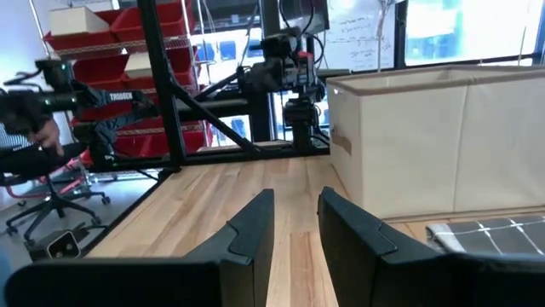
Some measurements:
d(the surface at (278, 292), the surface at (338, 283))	25.6cm.
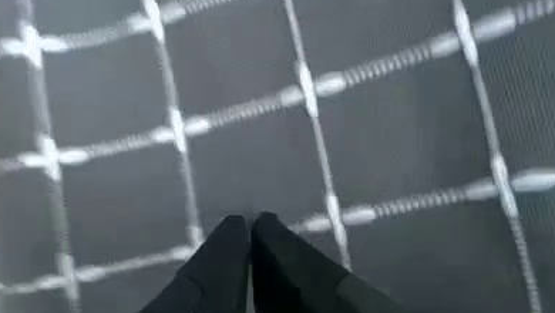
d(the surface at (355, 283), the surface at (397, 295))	5.0cm.
